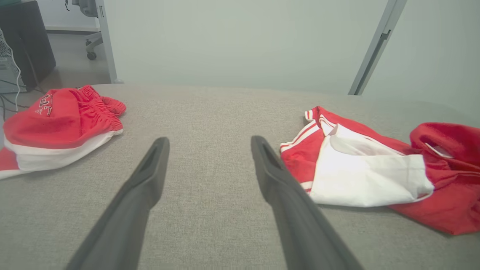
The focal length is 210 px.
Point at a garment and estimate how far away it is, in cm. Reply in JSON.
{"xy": [70, 123], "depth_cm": 26.9}
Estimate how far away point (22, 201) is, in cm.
23.3
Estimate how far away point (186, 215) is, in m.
0.230
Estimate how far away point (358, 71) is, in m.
0.816
